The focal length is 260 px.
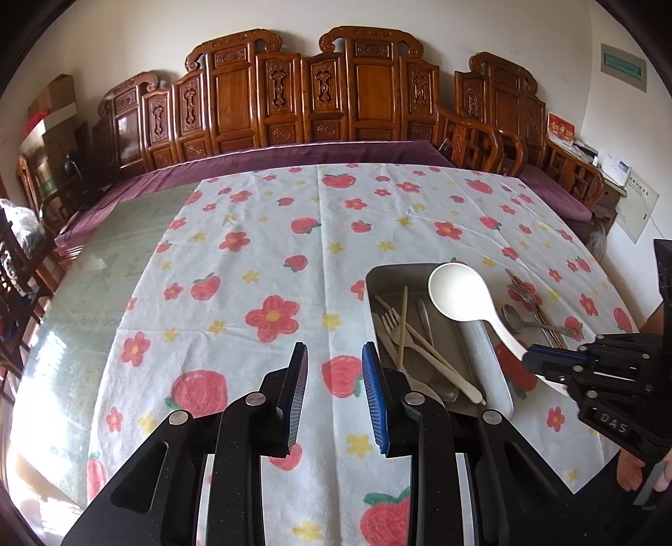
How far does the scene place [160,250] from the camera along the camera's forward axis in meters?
0.414

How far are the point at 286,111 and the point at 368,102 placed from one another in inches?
15.72

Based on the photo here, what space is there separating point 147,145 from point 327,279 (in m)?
1.467

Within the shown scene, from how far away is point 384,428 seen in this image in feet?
0.226

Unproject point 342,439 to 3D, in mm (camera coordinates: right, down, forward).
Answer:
(7, 148, 217)

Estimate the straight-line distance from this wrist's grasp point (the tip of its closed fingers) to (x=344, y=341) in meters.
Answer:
0.164

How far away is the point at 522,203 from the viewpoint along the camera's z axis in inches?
21.29

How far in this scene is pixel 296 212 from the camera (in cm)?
47.3

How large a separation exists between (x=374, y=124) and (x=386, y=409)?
1.325m

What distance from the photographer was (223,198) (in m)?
0.530

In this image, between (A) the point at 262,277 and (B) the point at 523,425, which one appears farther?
(A) the point at 262,277

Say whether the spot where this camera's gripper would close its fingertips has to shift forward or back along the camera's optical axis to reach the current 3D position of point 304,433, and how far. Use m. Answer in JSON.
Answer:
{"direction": "forward", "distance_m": 0.091}

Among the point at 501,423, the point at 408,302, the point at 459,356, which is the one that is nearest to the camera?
the point at 501,423

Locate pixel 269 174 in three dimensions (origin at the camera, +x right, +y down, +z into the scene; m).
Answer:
(-0.168, -0.285, 0.603)

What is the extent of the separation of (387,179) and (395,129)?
2.518 feet

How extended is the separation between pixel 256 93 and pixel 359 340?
127.0 centimetres

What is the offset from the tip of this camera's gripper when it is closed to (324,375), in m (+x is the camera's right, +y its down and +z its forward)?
(-0.012, 0.060, 0.134)

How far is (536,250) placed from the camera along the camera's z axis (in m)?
0.407

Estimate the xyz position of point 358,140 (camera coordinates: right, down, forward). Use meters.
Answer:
(0.114, -0.725, 1.137)

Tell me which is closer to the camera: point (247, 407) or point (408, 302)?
point (247, 407)

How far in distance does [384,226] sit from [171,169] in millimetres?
1215

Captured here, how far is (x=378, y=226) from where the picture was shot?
0.440 meters

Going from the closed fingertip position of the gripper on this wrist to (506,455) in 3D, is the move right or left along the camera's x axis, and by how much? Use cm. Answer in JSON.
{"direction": "right", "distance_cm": 4.6}

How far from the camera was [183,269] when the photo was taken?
14.80 inches

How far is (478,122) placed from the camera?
2.402ft

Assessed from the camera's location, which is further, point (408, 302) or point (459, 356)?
point (408, 302)

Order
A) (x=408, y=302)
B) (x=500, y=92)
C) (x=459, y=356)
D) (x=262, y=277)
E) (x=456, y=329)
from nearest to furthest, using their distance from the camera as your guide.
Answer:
(x=459, y=356) → (x=456, y=329) → (x=408, y=302) → (x=262, y=277) → (x=500, y=92)
